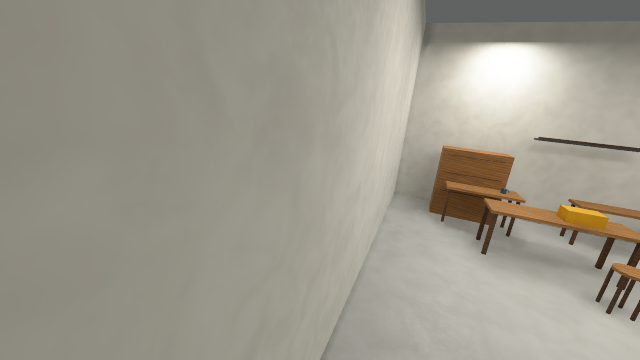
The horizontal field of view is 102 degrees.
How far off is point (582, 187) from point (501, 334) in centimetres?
468.3

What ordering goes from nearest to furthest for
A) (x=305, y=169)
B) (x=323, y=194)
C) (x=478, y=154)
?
(x=305, y=169) → (x=323, y=194) → (x=478, y=154)

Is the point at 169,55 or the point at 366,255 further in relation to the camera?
the point at 366,255

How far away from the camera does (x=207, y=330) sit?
2.383 feet

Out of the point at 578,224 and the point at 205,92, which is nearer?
the point at 205,92

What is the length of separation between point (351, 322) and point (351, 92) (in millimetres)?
2228

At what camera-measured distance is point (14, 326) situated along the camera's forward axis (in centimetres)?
34.6

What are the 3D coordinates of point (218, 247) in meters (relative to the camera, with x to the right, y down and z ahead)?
(-0.272, 0.181, 0.701)

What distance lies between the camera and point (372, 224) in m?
3.80

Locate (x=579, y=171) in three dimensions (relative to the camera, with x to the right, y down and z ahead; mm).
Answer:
(5297, -174, 5334)

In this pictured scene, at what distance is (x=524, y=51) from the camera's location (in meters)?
5.24

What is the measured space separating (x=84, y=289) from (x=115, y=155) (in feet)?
0.72

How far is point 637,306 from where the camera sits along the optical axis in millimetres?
3017

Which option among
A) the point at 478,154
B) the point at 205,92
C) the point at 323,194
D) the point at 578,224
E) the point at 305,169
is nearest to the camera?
the point at 205,92

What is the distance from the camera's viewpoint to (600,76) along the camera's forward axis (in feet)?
16.10

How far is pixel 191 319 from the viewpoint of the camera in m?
0.66

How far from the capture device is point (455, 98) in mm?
5865

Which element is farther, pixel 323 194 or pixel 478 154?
pixel 478 154

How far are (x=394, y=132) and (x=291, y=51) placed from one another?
355.3 cm

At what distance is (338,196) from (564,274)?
169.72 inches

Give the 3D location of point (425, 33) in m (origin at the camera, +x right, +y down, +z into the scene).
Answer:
(2.343, -3.254, 5.804)

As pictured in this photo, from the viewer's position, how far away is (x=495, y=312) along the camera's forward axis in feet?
9.73

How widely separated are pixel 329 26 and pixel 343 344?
8.188 feet
